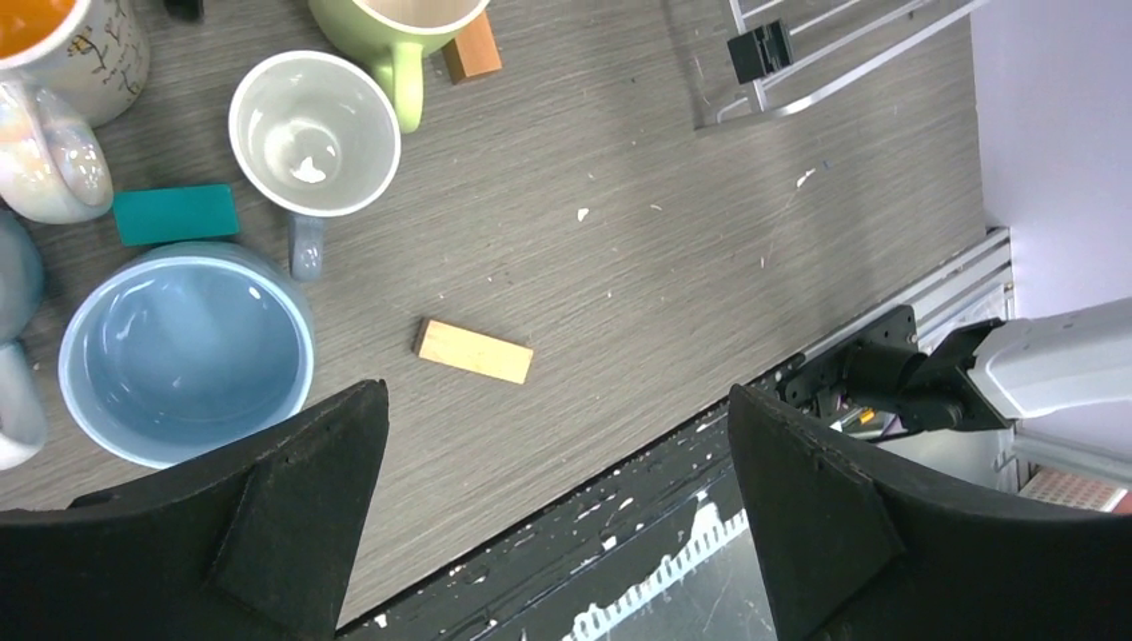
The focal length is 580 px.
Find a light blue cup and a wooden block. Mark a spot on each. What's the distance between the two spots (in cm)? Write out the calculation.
Light blue cup: pixel (186, 354), depth ≈ 30.1 cm
Wooden block: pixel (450, 346), depth ≈ 36.3 cm
Gap across the image ≈ 12.8 cm
Depth gap = 36.3 − 30.1 = 6.2 cm
Total distance = √(gap across the image² + depth gap²) = √(12.8² + 6.2²) = 14.2 cm
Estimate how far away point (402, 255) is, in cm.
35.5
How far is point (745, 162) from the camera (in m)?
0.478
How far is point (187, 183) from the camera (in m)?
0.298
